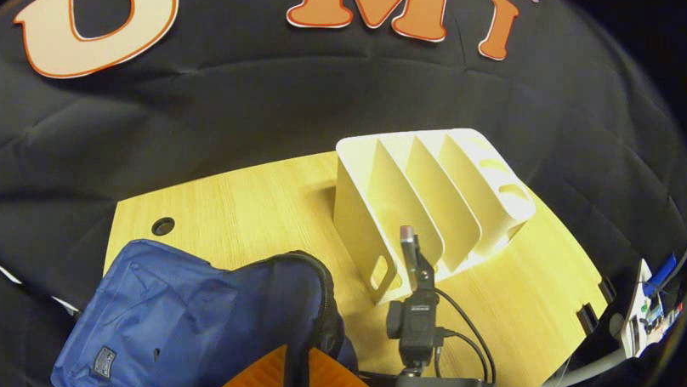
<question>Report the point-to-point distance between the wooden table @ 240,207 and the blue schoolbag @ 155,335. Report lengths in mm. Just the number.</question>
<answer>361</answer>
<question>Camera distance of point 333,209, in mm? Just the number.</question>
<answer>581</answer>
<question>Depth reading at point 508,247, in mm? Just the number.</question>
<answer>551</answer>
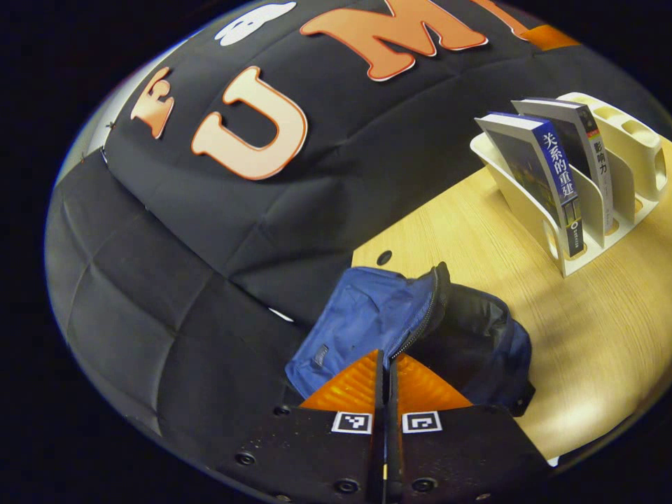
<question>Report the point-to-point distance between point 565,215 and point 240,261. Report lengths in mm. Just the number.</question>
<answer>885</answer>
<question>Camera distance of the blue schoolbag @ 365,315, in mm? Just the number.</question>
<answer>373</answer>
<question>Depth reading at point 565,215, in mm? Just the number.</question>
<answer>161</answer>
